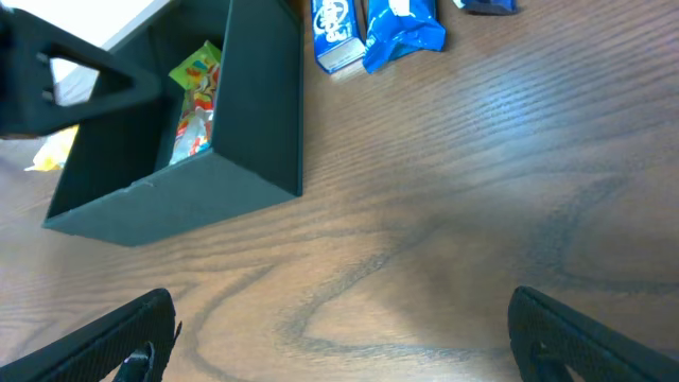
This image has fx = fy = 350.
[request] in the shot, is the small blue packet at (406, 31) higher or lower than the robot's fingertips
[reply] Higher
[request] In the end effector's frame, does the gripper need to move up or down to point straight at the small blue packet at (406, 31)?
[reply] Up
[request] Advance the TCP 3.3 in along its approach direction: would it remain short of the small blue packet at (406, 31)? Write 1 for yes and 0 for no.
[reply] 1
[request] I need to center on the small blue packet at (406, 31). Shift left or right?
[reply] Right
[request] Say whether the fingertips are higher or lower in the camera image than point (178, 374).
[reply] Higher
